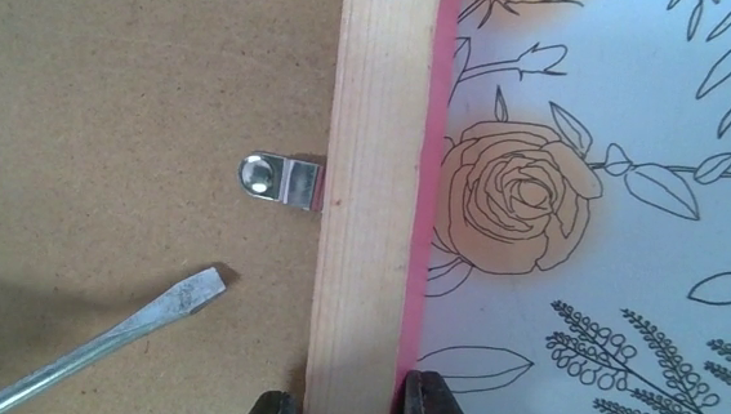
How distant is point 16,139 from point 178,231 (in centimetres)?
4.3

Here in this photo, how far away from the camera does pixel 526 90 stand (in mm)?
95

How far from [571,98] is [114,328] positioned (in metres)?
0.09

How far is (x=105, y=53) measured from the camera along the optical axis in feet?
0.34

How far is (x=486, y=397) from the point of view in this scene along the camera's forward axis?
97mm

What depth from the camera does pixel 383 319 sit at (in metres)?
0.08

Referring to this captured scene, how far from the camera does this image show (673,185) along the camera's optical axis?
3.53 inches

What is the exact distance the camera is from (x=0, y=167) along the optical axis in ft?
0.36

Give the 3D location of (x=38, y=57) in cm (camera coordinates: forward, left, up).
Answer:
(10.8, 6.7, 3.1)

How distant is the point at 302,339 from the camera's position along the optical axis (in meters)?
0.10

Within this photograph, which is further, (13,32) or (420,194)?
(13,32)

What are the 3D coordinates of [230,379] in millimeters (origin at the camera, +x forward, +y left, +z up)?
(100, 25, -32)

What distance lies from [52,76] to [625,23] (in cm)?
10.6

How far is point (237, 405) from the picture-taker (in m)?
0.10

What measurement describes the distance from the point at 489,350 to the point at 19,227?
97mm

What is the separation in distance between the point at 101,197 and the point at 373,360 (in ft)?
0.21

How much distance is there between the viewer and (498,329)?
9.7 centimetres

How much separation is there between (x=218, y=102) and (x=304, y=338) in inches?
1.79

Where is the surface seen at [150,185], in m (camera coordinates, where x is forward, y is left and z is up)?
(0.103, 0.041, 0.004)
